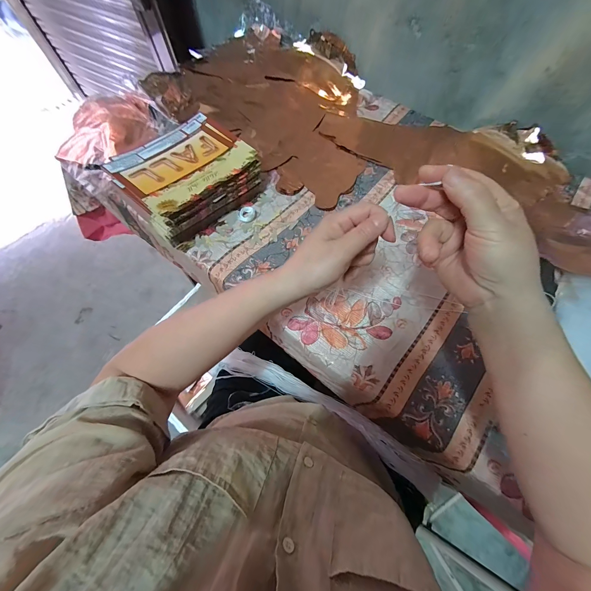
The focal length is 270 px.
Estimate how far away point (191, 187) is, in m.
0.445
